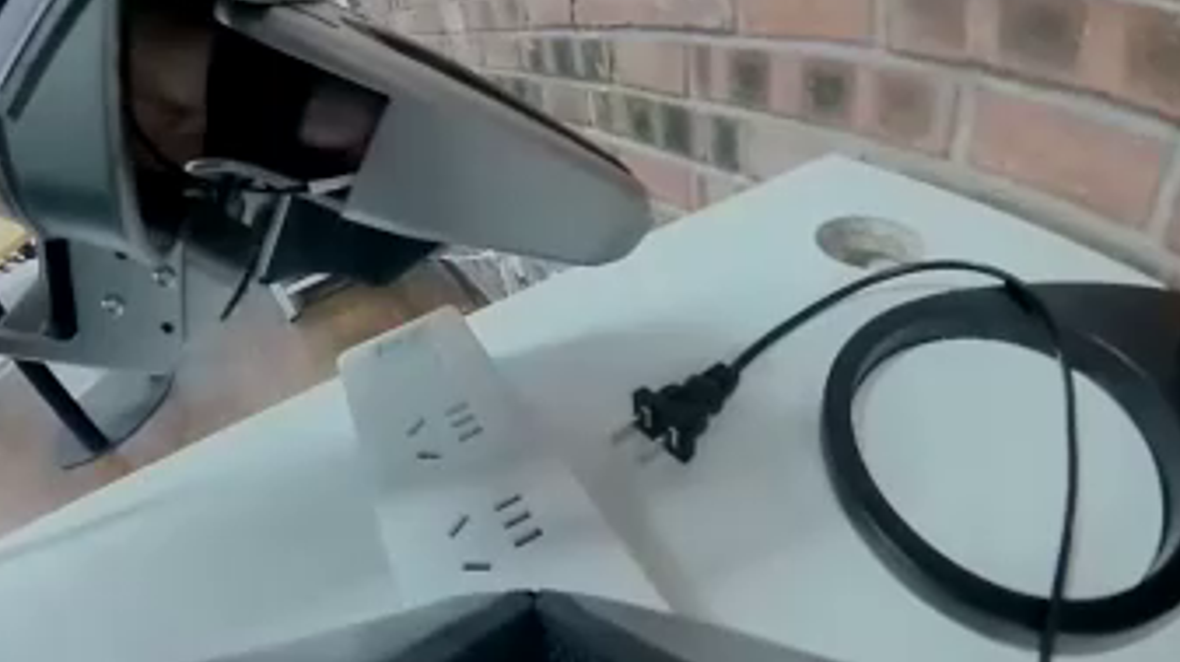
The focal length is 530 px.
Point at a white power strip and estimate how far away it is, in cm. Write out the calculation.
Position in the image: (477, 506)
Opposite edges: (388, 562), (544, 449)
Apparent size = sqrt((544 - 388)**2 + (562 - 449)**2) = 193 px
Actual size ~ 5.3 cm
Distance from the camera = focal length * actual size / apparent size = 530 * 5.3 / 193 = 14.6 cm
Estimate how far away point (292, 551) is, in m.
0.169
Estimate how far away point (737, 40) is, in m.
0.372
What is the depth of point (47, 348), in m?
0.104
